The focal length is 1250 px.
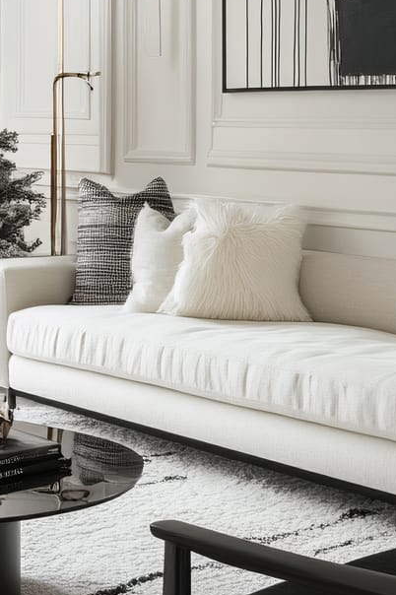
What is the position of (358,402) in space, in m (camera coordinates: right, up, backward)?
(0.43, -0.28, -3.51)

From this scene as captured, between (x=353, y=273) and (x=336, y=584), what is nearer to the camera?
(x=336, y=584)

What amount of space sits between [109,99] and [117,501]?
2516 mm

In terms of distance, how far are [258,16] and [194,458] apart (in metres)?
1.85

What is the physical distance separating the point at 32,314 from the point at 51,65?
6.07 feet

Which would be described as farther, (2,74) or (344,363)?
(2,74)

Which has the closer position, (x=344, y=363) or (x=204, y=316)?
(x=344, y=363)

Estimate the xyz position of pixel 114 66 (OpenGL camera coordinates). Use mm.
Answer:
(-384, 1074, -5757)

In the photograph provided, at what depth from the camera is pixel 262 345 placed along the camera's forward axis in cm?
397

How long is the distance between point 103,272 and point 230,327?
30.4 inches

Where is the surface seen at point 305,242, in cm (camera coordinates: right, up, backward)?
(41, 21, -488)

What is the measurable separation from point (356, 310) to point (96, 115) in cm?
192

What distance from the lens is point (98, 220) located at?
5047mm

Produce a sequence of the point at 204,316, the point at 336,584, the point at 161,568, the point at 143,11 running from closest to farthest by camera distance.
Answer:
the point at 336,584 → the point at 161,568 → the point at 204,316 → the point at 143,11

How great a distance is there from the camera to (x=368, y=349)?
12.9 ft

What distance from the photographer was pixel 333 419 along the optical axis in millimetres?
3589

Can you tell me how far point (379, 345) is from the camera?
400 cm

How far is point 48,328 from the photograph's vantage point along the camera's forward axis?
15.0ft

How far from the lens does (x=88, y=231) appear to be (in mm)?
5041

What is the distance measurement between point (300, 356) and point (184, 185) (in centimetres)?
184

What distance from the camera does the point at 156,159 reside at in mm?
5574

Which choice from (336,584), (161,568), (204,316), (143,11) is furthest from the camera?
(143,11)

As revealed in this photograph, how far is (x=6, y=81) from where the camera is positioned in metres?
6.38
